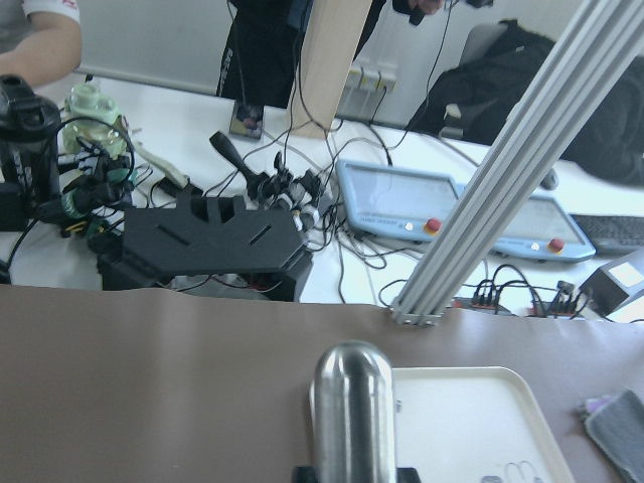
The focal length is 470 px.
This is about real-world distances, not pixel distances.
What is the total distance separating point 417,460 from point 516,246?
63.2cm

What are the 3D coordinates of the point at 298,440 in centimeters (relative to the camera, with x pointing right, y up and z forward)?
(-2.6, -20.9, 49.9)

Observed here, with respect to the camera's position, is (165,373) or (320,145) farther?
(320,145)

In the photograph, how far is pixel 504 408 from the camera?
0.602 metres

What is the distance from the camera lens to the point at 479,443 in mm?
556

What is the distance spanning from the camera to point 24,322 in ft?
1.661

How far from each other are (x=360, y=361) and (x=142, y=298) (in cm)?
50.0

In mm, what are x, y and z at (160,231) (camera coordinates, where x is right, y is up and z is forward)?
(-218, 17, 631)

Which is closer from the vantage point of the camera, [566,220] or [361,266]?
[361,266]

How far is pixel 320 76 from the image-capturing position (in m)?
1.049

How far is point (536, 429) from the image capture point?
58.9 centimetres

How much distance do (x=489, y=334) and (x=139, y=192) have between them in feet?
2.063

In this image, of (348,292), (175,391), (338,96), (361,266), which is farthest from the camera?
(338,96)

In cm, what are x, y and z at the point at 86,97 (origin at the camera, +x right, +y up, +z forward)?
(-39.2, 24.4, 77.4)

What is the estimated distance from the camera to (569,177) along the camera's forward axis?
1.409 meters

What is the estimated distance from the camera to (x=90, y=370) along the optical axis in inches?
19.27

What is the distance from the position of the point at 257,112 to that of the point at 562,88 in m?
0.848

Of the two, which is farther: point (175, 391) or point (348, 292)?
point (348, 292)

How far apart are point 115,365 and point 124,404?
0.046 m

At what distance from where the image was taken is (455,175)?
1.213 m

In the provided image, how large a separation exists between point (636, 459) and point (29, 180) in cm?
87.1

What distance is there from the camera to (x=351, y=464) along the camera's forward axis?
0.107 m

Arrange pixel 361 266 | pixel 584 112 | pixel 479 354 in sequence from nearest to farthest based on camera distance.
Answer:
1. pixel 584 112
2. pixel 479 354
3. pixel 361 266
